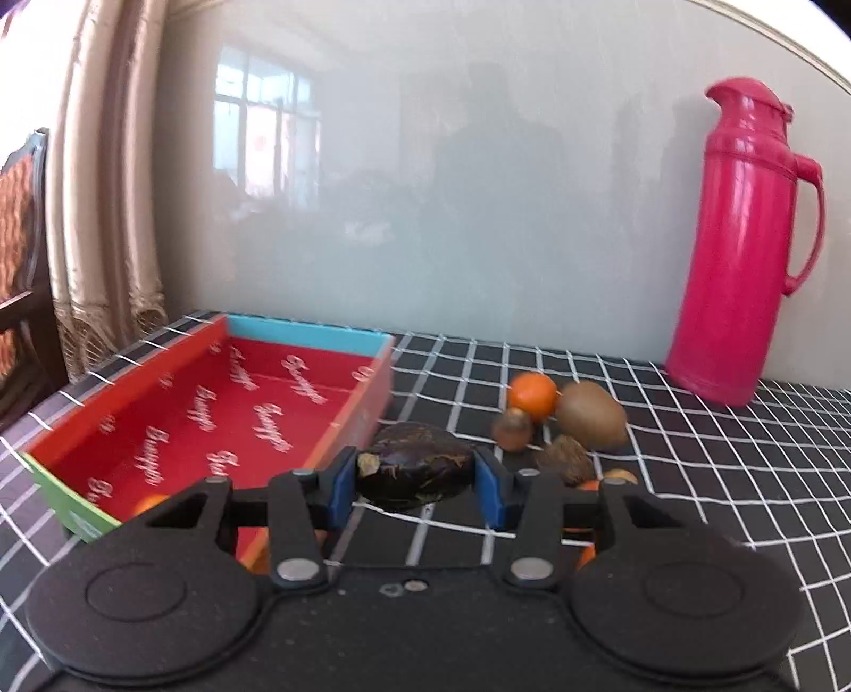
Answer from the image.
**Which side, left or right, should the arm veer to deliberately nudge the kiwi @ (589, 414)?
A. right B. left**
A. right

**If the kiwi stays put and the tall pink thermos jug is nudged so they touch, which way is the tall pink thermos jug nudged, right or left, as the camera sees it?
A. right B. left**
B. left

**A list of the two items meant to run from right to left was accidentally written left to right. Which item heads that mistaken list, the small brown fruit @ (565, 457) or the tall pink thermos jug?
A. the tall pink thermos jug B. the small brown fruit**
B. the small brown fruit

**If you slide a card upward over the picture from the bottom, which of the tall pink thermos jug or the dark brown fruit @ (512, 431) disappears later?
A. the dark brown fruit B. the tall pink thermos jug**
B. the tall pink thermos jug

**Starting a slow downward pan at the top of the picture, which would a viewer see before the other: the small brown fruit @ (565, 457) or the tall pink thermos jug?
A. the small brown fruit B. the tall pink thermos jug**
B. the tall pink thermos jug

